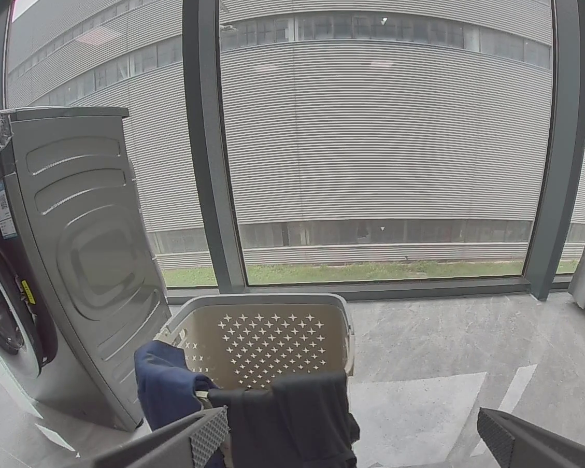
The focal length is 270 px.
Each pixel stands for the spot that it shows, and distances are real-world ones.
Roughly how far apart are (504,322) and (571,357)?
306 mm

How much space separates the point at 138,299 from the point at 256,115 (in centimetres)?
77.5

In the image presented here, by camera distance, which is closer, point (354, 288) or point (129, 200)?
point (129, 200)

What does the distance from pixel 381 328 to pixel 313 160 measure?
2.328 feet

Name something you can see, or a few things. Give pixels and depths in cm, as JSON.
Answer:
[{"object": "basket", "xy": [263, 340], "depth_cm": 62.9}]

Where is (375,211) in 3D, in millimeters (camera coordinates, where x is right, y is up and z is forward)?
(346, 99, 1105)

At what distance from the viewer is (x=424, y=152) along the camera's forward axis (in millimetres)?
997

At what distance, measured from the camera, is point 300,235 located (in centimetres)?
118.6

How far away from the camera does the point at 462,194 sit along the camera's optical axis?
1018 millimetres

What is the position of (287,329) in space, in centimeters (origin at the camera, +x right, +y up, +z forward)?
(-1.6, -22.2, 60.9)

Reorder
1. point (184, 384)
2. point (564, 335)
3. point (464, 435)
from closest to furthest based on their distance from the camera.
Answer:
point (184, 384)
point (464, 435)
point (564, 335)

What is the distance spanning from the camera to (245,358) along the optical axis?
25.84 inches

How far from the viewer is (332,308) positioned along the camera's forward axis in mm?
560

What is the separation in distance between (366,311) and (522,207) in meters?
0.891

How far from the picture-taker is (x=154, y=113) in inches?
42.09

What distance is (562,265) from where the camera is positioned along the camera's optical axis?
0.953 m

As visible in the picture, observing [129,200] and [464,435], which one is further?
[129,200]

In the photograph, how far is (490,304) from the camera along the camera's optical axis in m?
0.969
